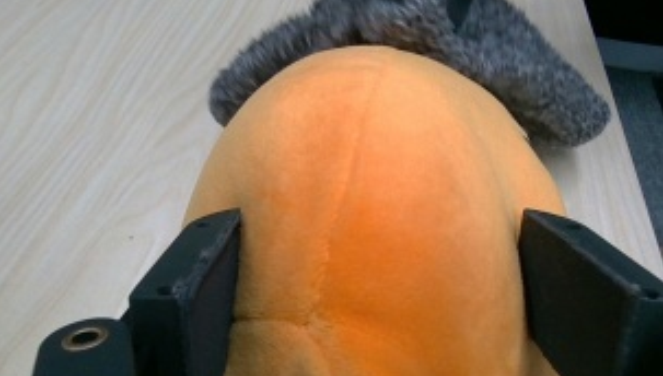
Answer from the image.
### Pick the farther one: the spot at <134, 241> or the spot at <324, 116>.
The spot at <134, 241>

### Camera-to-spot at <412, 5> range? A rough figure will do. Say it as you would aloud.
Six inches

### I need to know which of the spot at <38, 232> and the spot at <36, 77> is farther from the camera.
The spot at <36, 77>

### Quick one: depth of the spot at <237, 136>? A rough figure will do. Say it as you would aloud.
Four inches

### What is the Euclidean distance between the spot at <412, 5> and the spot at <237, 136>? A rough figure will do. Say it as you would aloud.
Three inches

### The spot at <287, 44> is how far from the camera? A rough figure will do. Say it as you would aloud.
Six inches

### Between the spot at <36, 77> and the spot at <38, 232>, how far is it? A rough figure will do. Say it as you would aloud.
Six inches

